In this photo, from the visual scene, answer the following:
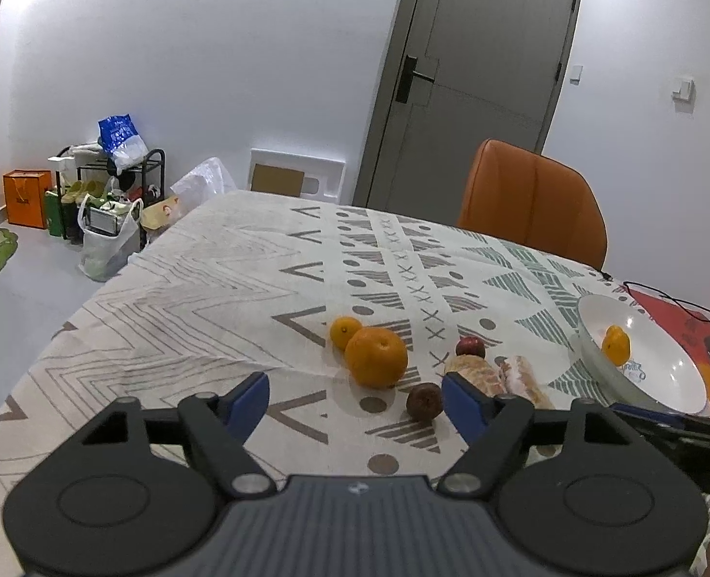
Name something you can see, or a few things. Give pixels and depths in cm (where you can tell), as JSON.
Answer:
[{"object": "counter", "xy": [191, 299], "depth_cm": 27.1}, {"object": "grey floor", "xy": [36, 299]}]

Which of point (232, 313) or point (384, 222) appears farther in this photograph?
point (384, 222)

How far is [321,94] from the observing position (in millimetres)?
1472

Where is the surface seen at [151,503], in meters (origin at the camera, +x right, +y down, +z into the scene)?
(-0.036, 0.038, 0.047)

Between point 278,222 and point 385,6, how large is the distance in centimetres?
145.4

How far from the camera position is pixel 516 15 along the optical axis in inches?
48.62

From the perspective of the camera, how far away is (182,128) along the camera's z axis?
150.2 cm

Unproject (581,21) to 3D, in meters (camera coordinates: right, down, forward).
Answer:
(1.131, -1.345, 1.152)

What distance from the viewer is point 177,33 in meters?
1.246

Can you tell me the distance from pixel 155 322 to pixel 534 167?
88.8 centimetres

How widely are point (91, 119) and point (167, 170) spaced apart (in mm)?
600

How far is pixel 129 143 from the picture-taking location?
1387mm

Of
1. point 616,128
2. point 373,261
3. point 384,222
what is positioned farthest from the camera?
point 616,128

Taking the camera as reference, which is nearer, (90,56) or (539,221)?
(539,221)

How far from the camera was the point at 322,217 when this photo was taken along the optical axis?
1.575 ft

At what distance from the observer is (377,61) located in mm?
1393

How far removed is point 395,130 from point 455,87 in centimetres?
36.4

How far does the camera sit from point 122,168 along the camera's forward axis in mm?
1355
